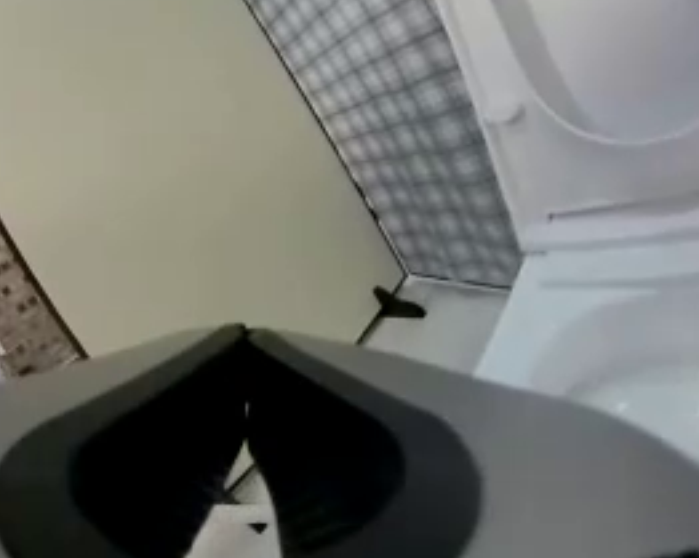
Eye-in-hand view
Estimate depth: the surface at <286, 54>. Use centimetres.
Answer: approx. 101.6 cm
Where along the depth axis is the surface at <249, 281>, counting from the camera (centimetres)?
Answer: approx. 100.0 cm
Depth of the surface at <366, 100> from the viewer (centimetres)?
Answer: approx. 93.9 cm
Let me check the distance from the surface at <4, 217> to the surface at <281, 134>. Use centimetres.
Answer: approx. 72.7 cm
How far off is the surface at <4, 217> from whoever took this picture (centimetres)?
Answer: approx. 59.8 cm
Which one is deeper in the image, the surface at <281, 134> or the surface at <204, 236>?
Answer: the surface at <281, 134>
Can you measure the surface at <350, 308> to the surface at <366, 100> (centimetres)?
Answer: approx. 59.5 cm
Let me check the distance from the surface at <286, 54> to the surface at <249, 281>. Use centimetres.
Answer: approx. 64.6 cm
